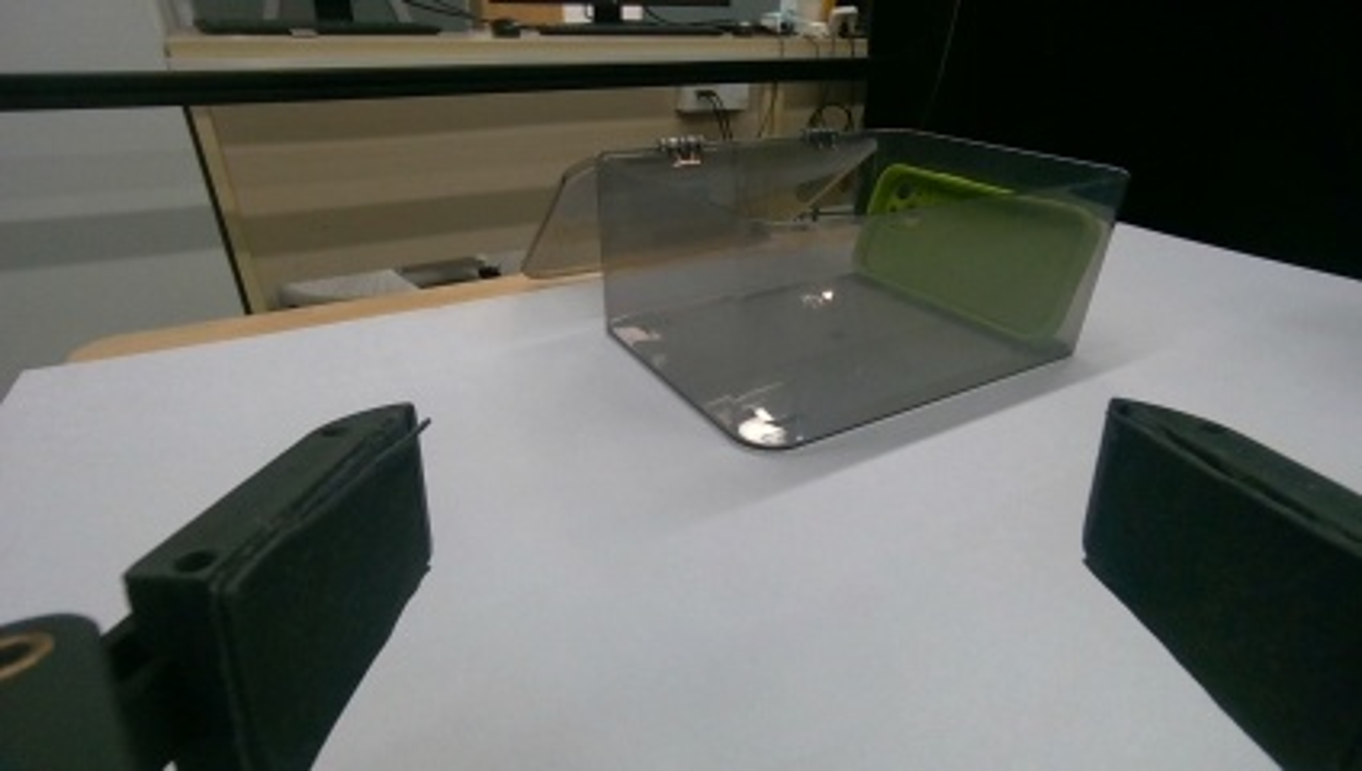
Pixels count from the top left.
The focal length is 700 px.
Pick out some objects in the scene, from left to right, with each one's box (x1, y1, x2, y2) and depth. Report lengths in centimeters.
transparent gray plastic box: [594, 132, 1128, 450], 26.3 cm
green phone case: [854, 164, 1105, 344], 30.8 cm

